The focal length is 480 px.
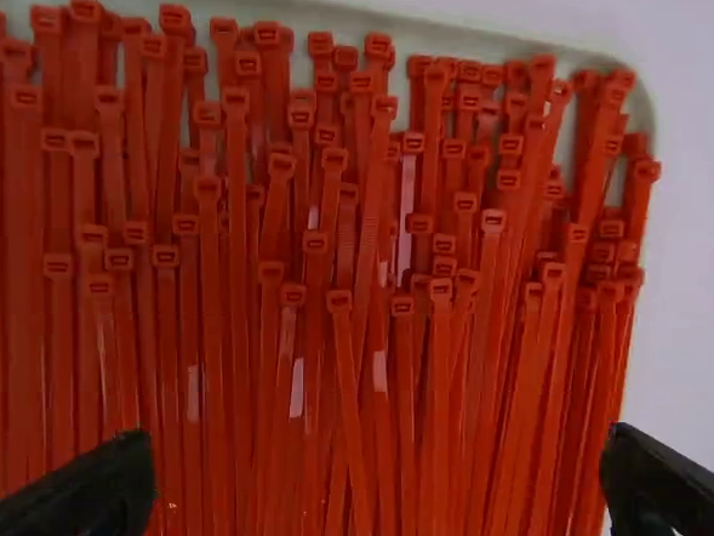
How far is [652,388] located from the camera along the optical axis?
217 mm

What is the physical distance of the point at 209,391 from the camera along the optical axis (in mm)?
175

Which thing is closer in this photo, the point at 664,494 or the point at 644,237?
the point at 664,494

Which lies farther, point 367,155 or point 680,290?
point 680,290

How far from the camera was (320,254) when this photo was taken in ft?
0.57

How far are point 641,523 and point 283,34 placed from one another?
0.17m

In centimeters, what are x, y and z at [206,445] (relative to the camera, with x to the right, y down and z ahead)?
(-5.7, 6.7, 18.0)

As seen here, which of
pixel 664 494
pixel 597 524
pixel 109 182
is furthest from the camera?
pixel 597 524

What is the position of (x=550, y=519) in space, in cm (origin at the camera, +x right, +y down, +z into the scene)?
(8.6, 11.1, 20.2)

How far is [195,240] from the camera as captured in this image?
17.1 centimetres

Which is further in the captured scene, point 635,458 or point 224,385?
point 224,385

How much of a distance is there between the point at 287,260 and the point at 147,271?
4.9 centimetres

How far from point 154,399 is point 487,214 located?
141 mm

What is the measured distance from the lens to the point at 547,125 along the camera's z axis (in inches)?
7.03

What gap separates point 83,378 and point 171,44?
0.12m

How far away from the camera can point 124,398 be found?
0.17 m

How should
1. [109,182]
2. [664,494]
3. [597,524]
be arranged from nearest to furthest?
[664,494] < [109,182] < [597,524]

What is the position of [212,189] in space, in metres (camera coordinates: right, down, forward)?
(-0.050, -0.027, 0.168)

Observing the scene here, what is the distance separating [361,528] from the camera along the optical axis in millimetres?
187

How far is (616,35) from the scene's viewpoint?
20.1 cm

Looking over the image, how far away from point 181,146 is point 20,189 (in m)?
0.05

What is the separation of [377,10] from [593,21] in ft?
0.32

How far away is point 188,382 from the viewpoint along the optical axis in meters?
0.18
